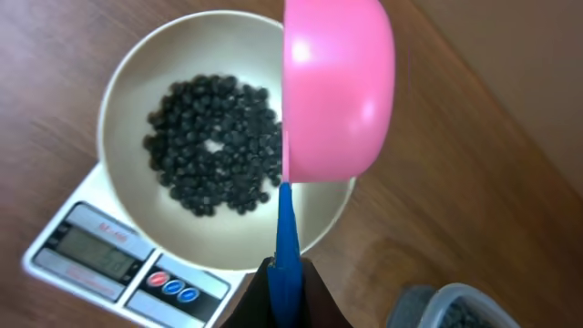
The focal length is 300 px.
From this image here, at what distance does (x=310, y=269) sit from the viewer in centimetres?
8.2

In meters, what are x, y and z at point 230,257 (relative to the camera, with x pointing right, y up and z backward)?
(-0.039, -0.063, -0.198)

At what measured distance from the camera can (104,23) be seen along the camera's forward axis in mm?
250

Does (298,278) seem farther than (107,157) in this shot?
No

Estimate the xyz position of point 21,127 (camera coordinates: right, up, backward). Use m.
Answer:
(-0.205, 0.028, -0.225)

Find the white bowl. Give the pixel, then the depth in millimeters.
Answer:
(127, 118), 184 millimeters

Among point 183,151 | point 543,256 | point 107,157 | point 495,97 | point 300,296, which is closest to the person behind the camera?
point 300,296

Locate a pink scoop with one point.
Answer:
(337,91)

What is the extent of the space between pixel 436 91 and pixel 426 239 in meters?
0.199

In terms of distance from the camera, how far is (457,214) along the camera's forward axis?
1.335ft

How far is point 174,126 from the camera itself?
0.712ft

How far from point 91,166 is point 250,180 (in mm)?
132

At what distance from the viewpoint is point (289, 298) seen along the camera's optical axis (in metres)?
0.069

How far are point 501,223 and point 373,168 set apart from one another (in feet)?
0.826

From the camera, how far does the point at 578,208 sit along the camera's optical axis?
528 millimetres

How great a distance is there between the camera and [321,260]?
0.321 m

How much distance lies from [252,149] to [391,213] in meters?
0.209

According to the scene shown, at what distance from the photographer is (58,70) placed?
0.236 m

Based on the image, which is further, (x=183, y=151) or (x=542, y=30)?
(x=542, y=30)
